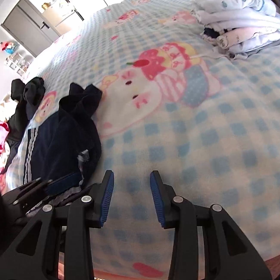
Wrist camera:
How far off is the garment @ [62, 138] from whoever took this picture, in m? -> About 0.166 m
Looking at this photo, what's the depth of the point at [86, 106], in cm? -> About 19.8 cm
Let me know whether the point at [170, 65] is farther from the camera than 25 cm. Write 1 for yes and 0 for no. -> 0
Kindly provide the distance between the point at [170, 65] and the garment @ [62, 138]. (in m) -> About 0.208 m
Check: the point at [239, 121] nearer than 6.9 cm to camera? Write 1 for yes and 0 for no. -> 0
